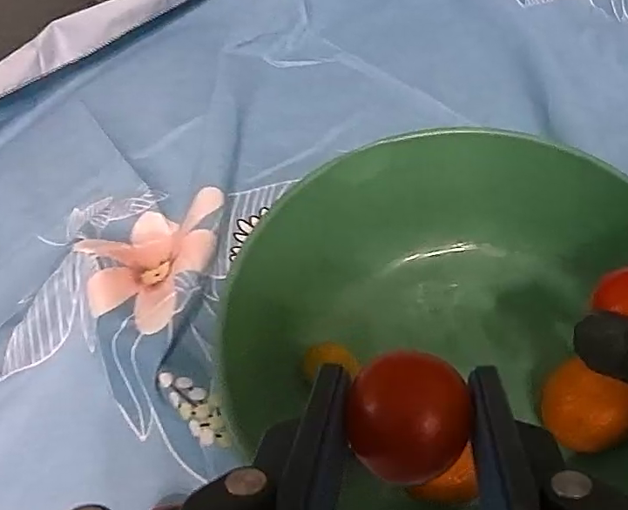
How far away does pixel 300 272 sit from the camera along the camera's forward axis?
25.5 cm

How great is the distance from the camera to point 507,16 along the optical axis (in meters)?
0.467

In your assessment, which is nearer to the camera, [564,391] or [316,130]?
[564,391]

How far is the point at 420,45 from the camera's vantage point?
44.6cm

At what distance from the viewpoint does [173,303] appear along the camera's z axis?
26.8 centimetres

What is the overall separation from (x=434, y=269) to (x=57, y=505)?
249 millimetres

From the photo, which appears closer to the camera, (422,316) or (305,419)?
(305,419)

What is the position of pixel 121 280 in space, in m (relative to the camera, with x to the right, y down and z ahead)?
(-0.111, 0.015, 0.293)

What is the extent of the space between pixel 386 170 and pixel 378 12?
0.301 meters

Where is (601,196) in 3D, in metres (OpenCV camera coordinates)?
(0.136, -0.028, 0.227)

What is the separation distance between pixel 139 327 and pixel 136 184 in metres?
0.136

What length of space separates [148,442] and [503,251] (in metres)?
0.218

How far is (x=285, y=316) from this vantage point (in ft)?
0.818

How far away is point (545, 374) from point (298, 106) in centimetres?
27.0

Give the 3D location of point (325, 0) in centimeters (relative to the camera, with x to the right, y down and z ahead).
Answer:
(0.3, -25.1, 48.9)

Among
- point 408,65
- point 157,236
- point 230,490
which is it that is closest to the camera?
point 230,490

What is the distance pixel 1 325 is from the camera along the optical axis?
0.308m

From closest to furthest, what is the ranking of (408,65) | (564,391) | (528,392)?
(564,391)
(528,392)
(408,65)

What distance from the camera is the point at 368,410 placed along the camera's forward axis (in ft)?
0.339

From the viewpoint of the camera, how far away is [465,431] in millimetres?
102

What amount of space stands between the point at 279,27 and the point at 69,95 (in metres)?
0.218

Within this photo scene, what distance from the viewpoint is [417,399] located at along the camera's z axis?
10.1 centimetres

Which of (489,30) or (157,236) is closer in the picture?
(157,236)
